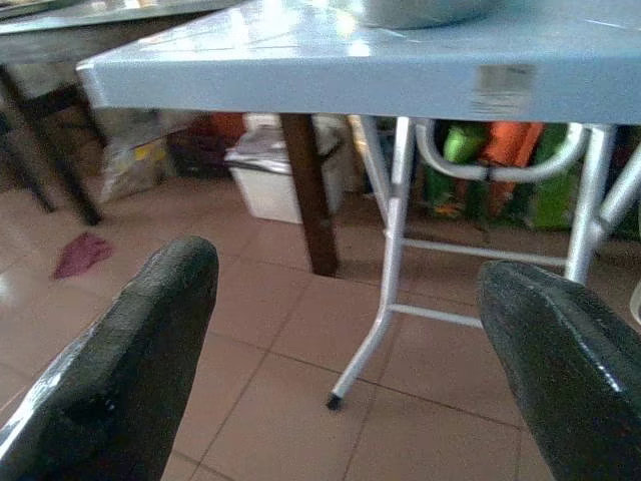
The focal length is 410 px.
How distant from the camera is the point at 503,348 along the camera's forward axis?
0.091 meters

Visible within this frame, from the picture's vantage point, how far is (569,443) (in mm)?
69

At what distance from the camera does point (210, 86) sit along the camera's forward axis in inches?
13.21

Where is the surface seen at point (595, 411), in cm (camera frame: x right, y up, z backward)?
(4.2, -2.7, -6.2)

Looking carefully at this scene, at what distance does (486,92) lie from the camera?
0.254 meters

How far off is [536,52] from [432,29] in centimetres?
9.1

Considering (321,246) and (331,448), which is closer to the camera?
(331,448)

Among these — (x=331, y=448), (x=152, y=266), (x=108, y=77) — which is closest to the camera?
(x=152, y=266)

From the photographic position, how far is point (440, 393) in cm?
83.4

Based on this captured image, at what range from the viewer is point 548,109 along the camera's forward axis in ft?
0.808

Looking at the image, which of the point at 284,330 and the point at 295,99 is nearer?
the point at 295,99

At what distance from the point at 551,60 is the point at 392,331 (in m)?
0.796

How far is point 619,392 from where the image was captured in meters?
0.058

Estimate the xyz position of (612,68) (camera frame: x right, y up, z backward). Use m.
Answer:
(0.160, 0.094, -0.224)

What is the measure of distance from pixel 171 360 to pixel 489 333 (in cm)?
7.3

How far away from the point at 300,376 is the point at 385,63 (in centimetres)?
77.5

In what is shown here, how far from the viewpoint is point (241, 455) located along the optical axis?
80.4 centimetres

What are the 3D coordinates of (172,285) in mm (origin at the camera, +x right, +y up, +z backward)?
(-29, -9, -76)

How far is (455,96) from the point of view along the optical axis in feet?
0.863

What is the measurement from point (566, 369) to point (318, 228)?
96.6cm

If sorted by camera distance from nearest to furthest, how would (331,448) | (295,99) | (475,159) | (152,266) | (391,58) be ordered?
(152,266), (391,58), (295,99), (331,448), (475,159)

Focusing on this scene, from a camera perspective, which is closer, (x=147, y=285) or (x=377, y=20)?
(x=147, y=285)

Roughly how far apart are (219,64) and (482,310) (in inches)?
11.63
